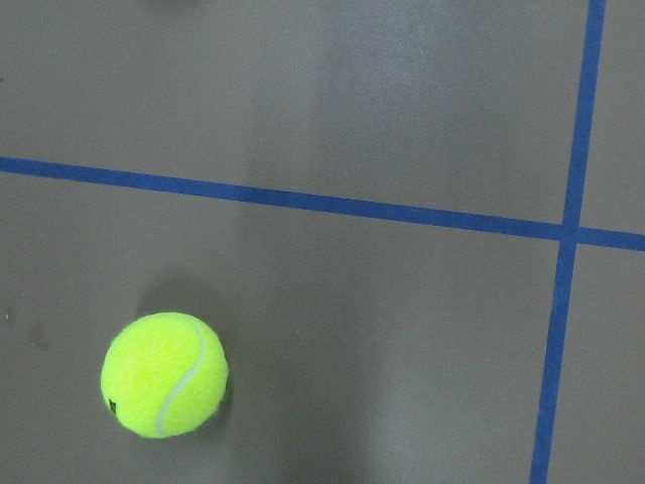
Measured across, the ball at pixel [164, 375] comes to 7 centimeters.
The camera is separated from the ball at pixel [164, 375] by 24 centimeters.
